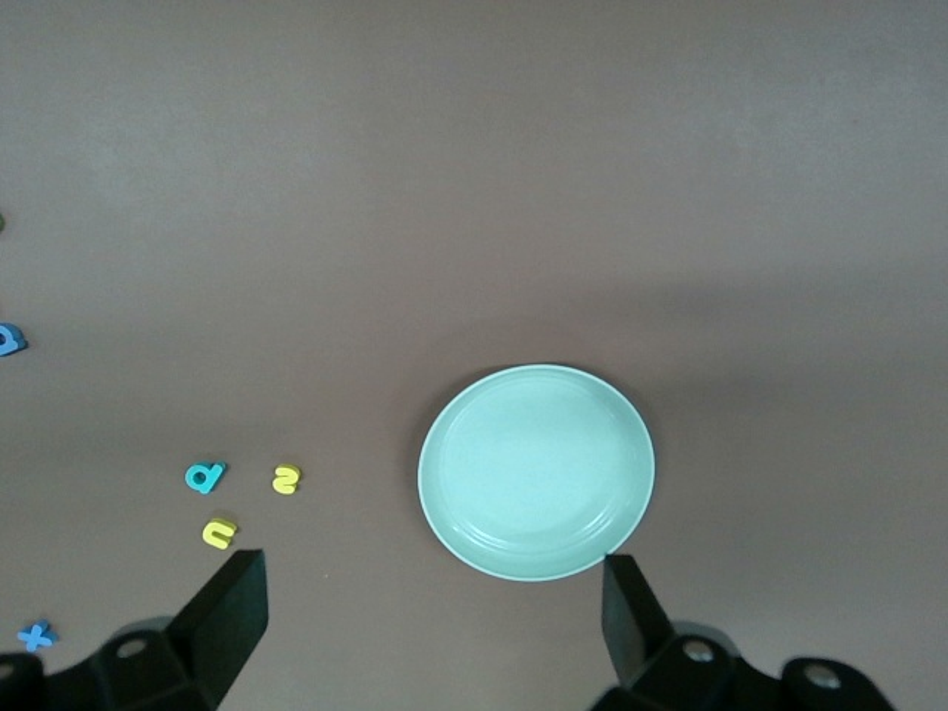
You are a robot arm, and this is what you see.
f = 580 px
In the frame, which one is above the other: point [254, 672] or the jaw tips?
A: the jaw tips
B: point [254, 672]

A

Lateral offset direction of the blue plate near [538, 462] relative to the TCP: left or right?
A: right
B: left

A

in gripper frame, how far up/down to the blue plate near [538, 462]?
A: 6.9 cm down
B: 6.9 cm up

A

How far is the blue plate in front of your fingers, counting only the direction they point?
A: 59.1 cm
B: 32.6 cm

B

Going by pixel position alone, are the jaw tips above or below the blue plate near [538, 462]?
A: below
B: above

A

